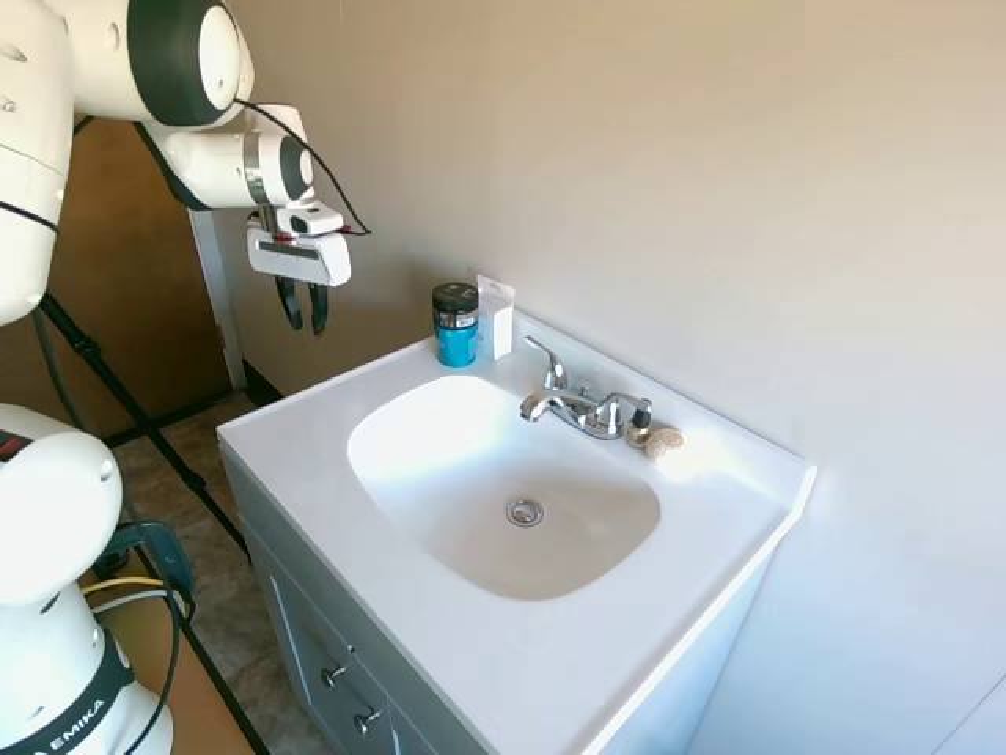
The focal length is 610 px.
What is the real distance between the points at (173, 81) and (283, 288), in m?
0.62
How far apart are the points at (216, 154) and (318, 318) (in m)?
0.29
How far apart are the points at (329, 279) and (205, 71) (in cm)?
51.3
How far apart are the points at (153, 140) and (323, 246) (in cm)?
26.0
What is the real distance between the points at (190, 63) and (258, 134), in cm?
42.2
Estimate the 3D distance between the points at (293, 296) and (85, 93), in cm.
59.9
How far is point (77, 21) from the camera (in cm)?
39.1
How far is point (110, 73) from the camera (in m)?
0.41
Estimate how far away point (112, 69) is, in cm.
40.7
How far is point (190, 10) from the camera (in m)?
0.40
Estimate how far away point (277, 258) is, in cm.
97.6
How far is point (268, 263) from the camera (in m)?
0.99
